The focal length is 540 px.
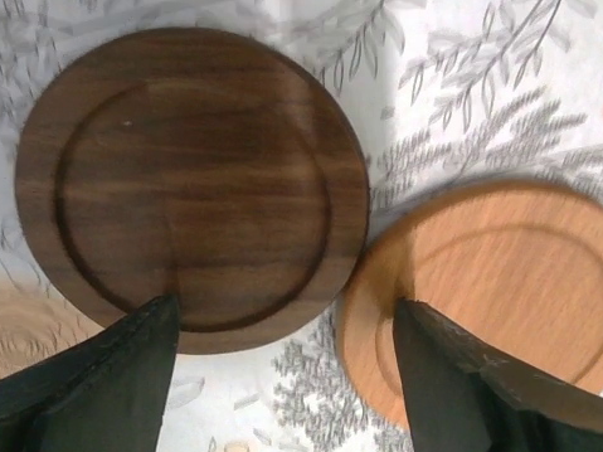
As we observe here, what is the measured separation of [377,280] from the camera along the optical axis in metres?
0.148

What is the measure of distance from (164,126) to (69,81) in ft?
0.078

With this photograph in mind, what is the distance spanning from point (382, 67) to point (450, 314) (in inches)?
2.82

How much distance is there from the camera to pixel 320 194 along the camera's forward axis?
0.137m

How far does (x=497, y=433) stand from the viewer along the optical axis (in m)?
0.077

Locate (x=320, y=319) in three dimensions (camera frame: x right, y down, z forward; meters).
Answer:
(0.006, 0.028, 0.161)

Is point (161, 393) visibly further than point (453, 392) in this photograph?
Yes

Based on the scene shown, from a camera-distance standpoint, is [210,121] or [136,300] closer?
[210,121]

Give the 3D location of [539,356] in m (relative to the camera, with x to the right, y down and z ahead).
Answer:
(0.071, 0.039, 0.161)

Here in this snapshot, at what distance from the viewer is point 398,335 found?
147 mm

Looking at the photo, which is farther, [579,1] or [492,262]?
[492,262]

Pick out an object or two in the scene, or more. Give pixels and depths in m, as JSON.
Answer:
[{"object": "orange coaster", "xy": [504, 275], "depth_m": 0.149}, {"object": "dark coaster", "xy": [189, 180], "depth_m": 0.136}]

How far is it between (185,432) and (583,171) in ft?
0.480

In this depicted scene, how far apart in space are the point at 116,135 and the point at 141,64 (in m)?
0.018

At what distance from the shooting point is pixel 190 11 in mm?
123

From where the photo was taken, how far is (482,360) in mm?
96

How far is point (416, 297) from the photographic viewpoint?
15.1cm

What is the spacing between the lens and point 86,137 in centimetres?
13.2
